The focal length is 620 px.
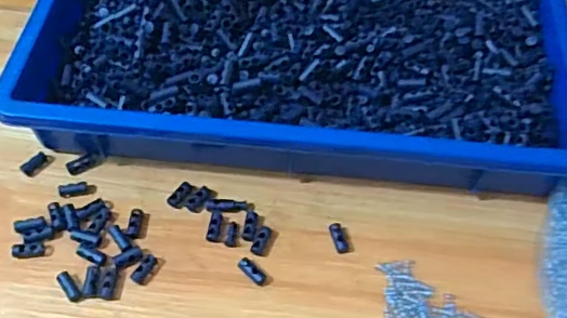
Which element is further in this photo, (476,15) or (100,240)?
(476,15)

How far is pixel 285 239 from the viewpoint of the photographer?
0.391 m

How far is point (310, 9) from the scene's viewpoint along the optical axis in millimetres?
454

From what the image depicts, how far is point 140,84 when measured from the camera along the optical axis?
400mm

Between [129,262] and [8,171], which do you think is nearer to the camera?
[129,262]

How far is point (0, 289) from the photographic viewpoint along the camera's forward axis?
37.0 centimetres

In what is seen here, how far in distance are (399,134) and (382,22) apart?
9.2 centimetres

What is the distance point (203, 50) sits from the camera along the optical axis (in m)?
0.415

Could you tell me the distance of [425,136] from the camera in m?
0.394

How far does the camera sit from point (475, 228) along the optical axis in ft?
1.319

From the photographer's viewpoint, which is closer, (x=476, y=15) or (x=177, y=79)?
(x=177, y=79)

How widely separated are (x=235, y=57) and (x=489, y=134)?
16.9 centimetres

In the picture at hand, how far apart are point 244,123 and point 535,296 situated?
20.3 centimetres

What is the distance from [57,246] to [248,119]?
141 mm

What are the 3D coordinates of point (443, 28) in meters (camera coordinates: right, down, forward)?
(0.110, -0.090, 0.431)

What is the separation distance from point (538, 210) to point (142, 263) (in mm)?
254

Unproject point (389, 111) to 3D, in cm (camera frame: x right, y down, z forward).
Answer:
(6.9, -3.1, 40.6)

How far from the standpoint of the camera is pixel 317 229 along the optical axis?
0.397 metres

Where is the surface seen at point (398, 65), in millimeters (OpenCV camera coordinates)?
(78, -63, 421)

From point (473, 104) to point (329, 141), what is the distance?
0.317ft

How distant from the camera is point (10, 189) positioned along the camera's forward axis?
1.328 ft
